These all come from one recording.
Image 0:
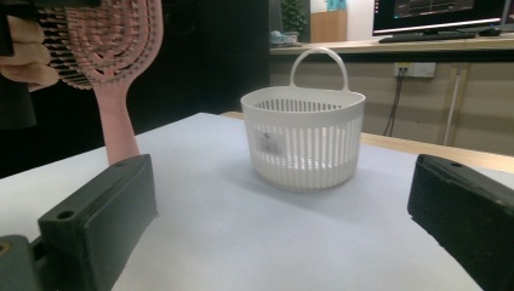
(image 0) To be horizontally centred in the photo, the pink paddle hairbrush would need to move right.
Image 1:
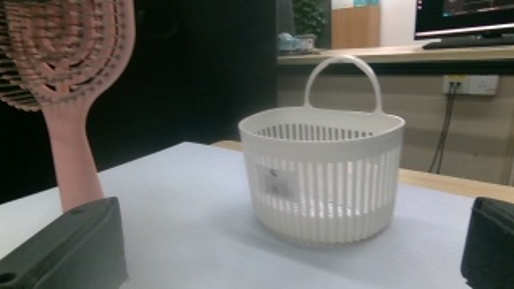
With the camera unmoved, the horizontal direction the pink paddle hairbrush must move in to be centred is right.
